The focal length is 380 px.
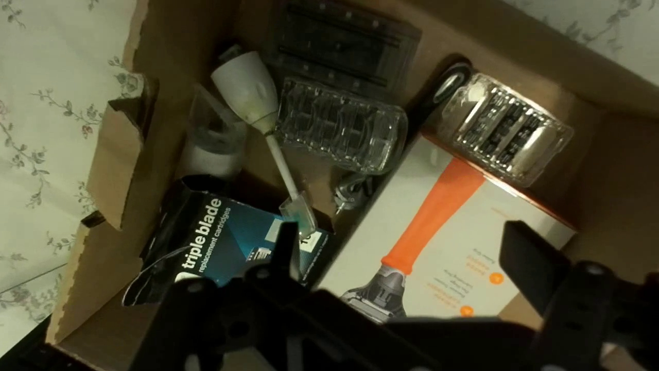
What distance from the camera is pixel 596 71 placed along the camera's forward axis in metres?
0.160

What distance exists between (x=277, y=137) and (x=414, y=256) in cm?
12.2

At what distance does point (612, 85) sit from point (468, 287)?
0.142 metres

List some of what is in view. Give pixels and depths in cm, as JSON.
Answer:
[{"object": "triple blade box", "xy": [221, 237], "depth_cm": 26.2}, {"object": "open cardboard box", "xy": [179, 35], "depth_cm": 19.8}]

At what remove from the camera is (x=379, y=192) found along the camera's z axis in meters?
0.244

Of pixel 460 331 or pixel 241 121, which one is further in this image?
pixel 241 121

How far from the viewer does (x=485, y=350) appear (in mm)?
86

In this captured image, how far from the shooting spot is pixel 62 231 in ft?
1.053

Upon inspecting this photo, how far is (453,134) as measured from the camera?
24.8cm

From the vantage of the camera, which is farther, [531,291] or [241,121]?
[241,121]

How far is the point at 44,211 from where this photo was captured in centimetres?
31.6

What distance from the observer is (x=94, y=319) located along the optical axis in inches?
10.40

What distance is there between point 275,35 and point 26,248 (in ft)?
0.952

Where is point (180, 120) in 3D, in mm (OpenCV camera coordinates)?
(-97, -43, 242)

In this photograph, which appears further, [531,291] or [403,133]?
[403,133]

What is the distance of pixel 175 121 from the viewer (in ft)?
0.771

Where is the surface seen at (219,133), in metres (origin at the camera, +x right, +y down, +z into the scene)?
(-0.075, -0.037, 0.253)

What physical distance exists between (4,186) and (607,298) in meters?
0.403
